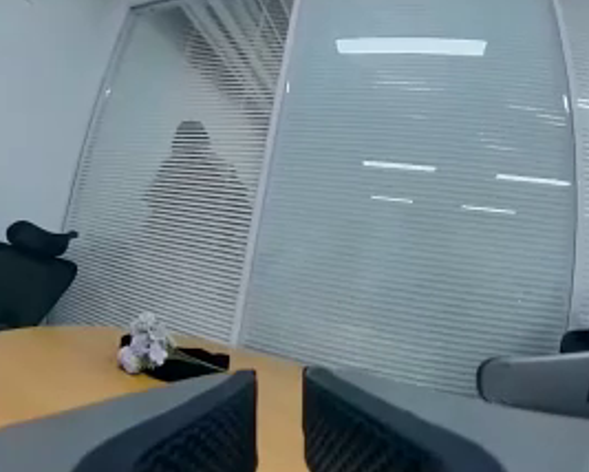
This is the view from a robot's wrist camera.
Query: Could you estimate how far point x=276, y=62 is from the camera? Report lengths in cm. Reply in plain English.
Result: Estimated at 132 cm.
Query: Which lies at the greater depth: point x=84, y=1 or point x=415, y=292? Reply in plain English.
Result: Farther: point x=84, y=1
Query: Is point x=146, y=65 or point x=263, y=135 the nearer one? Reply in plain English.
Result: The nearer one is point x=263, y=135.
